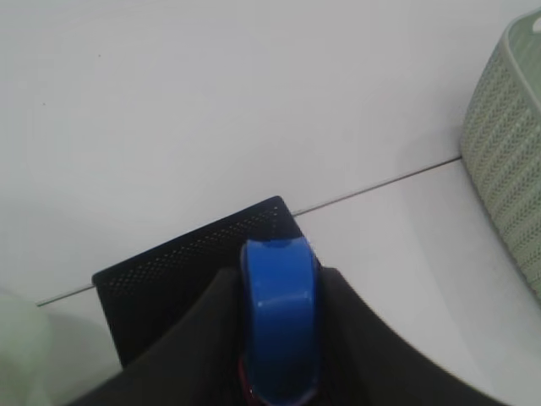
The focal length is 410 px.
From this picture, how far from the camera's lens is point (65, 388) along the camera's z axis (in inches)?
8.41

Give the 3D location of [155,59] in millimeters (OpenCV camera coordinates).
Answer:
(-90, -102, 330)

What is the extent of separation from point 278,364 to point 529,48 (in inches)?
10.47

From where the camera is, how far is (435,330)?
240 mm

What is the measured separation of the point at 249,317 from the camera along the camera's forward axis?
9.8 cm

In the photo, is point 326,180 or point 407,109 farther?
point 407,109

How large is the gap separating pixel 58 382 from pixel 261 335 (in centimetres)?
17.1

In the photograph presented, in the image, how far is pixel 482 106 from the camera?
0.835 ft

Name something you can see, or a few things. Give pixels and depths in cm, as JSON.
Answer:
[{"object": "pen holder", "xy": [182, 261], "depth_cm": 14.5}, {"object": "basket", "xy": [508, 161], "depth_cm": 23.5}]

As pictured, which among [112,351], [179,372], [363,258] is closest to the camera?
[179,372]

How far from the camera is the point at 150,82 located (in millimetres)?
318

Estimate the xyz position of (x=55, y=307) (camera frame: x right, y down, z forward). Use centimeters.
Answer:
(-12.0, 6.6, 23.3)

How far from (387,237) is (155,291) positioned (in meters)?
0.170

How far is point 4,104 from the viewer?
0.984 ft

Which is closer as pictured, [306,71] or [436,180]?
[436,180]

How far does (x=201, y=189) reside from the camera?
27.5 cm

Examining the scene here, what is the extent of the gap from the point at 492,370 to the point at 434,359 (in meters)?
0.032

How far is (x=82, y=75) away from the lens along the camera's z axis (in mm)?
317
